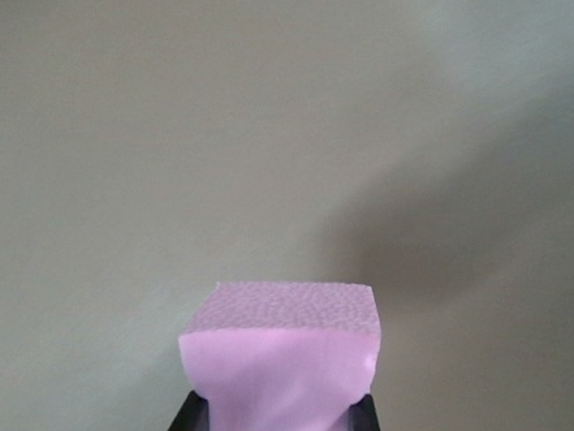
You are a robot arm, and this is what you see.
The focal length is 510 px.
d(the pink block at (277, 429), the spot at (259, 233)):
186 mm.
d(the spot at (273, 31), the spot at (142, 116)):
97 mm.
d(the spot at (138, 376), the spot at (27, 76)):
207 mm.
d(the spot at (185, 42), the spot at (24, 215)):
154 mm.
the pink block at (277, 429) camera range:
139 mm.
